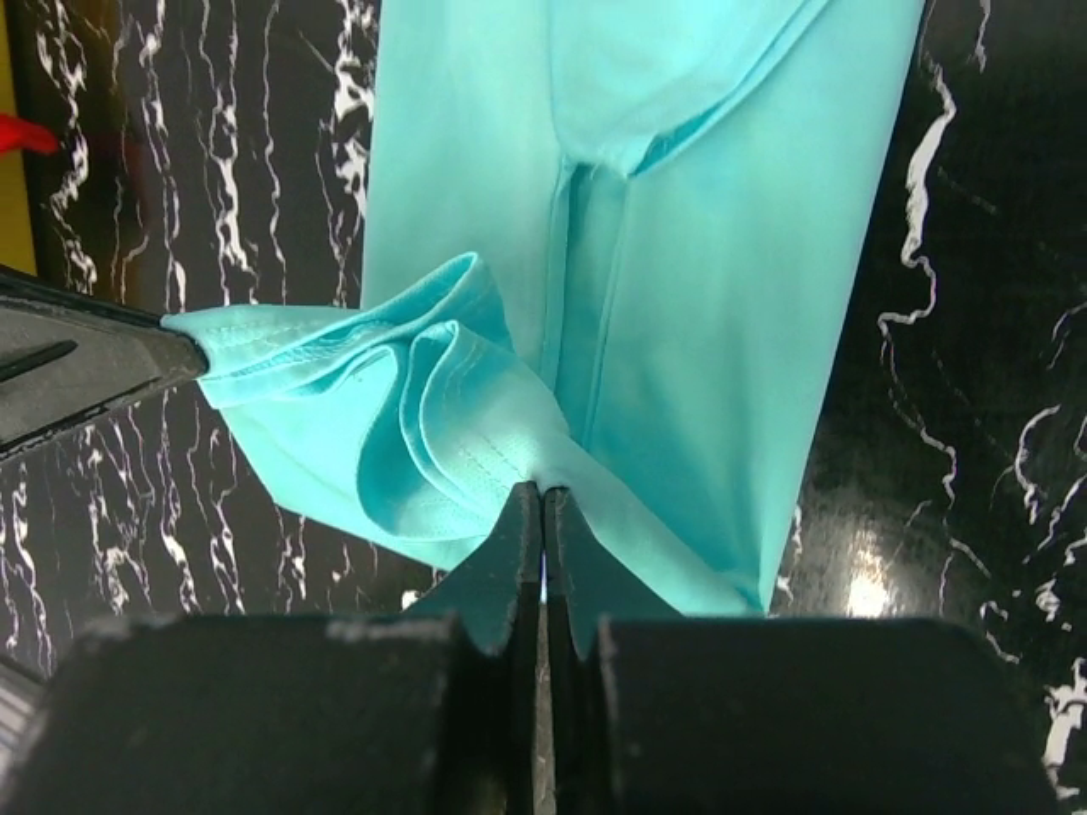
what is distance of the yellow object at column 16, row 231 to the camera 46.9cm.
